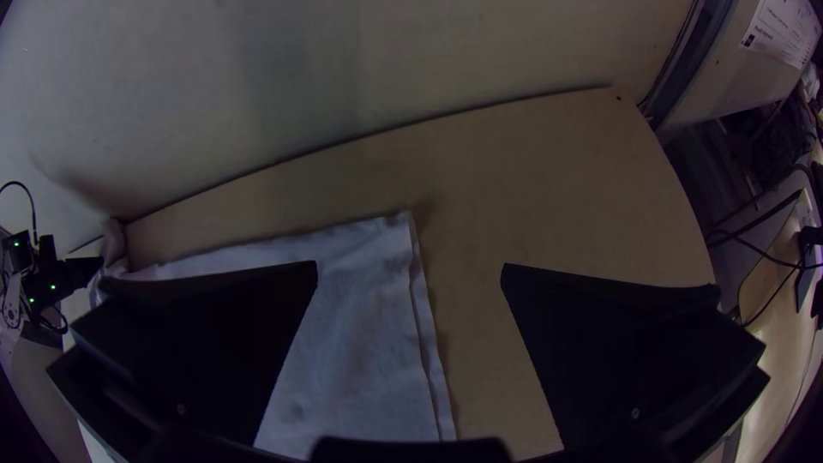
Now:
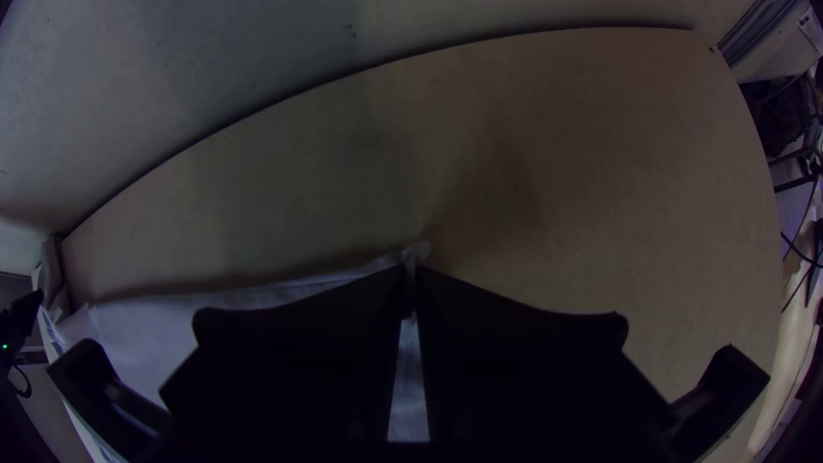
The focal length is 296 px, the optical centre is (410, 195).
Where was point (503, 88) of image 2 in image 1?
[449, 142]
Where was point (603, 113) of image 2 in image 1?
[505, 151]
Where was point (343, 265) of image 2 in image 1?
[365, 221]
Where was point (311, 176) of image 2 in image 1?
[353, 181]
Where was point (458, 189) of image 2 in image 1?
[422, 188]
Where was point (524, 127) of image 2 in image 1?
[458, 160]
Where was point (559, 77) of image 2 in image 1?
[481, 134]
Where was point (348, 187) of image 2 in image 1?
[371, 186]
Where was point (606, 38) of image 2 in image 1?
[518, 108]
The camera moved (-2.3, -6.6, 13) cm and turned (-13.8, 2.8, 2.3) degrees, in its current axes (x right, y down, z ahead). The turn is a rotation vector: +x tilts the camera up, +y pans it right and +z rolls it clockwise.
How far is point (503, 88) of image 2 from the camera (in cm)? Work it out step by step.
Match in image 1: (449, 142)
Lens distortion: too large to triangulate
Estimated depth ≈ 12.8 cm
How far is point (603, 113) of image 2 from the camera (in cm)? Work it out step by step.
Match in image 1: (505, 151)
Lens distortion: too large to triangulate
Estimated depth ≈ 12.1 cm
